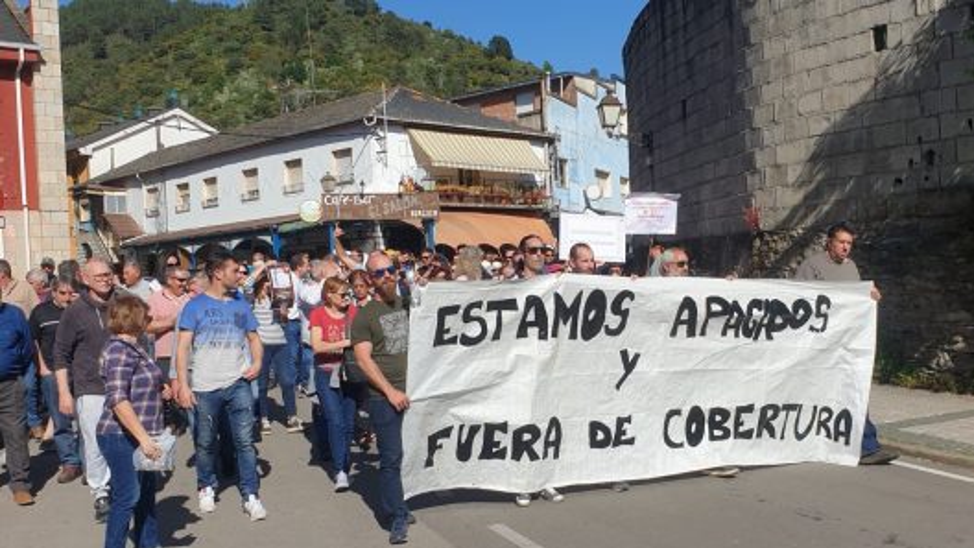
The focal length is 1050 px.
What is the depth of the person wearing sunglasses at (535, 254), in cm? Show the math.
Edge pixels: (534, 234), (534, 277)
Actual size ≈ 34.1 cm
Size in the image = 277 - 234 = 43 px
Distance = focal length × actual size / size in the image = 1050 × 34.1 / 43 = 832.7 cm
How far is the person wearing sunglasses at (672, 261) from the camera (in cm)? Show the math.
Edge pixels: (659, 264), (689, 264)
Actual size ≈ 26.2 cm
Size in the image = 689 - 659 = 30 px
Distance = focal length × actual size / size in the image = 1050 × 26.2 / 30 = 917.0 cm
